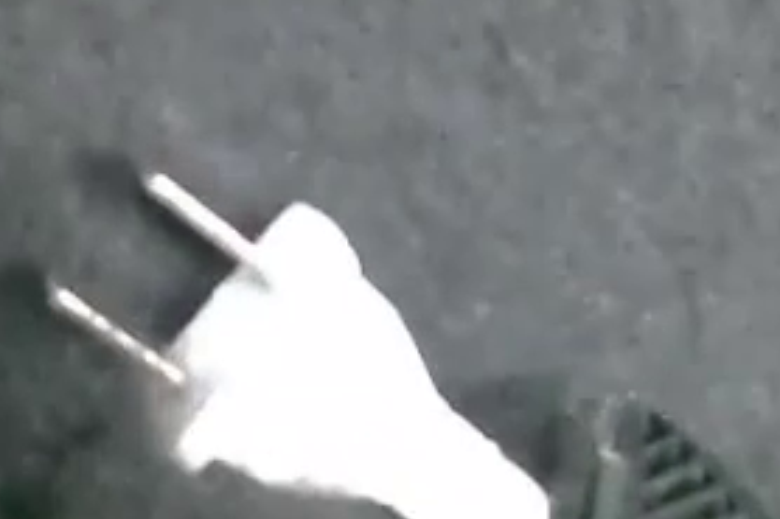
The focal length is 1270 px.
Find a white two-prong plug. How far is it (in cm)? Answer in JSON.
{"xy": [315, 374], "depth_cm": 11.8}
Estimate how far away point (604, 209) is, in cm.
12.1
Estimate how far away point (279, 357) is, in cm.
11.7
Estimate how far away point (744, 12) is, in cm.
11.3
